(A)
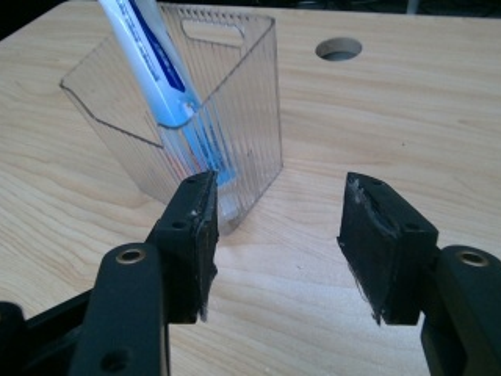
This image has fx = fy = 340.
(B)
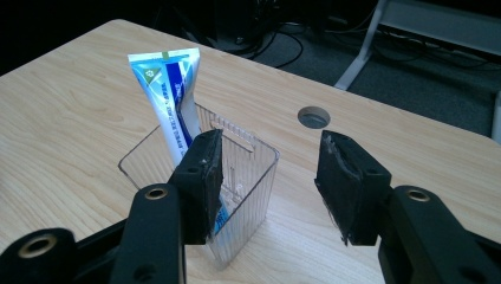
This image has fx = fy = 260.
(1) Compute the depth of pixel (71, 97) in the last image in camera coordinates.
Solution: 43.7 cm
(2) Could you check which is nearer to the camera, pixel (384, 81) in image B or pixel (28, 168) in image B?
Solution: pixel (28, 168) in image B
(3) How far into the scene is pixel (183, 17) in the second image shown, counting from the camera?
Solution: 137.8 cm
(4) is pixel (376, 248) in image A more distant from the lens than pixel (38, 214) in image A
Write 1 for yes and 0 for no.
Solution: 0
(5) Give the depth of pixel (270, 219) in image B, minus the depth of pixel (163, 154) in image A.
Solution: 10.3 cm
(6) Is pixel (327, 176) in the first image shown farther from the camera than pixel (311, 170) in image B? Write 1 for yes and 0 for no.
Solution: 0
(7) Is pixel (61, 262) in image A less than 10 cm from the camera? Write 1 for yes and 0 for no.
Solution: 0
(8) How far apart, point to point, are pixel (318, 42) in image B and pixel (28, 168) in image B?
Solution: 169.8 cm
